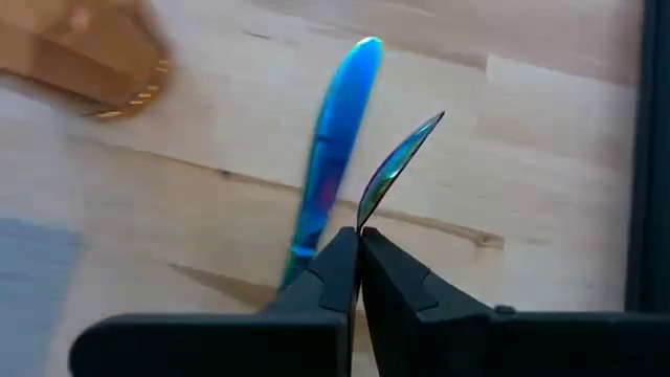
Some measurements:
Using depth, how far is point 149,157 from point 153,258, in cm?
4.9 centimetres.

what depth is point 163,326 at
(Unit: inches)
1.4 inches.

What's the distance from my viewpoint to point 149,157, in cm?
16.4 centimetres.

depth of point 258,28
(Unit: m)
0.181 metres.

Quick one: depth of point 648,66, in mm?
178 millimetres.

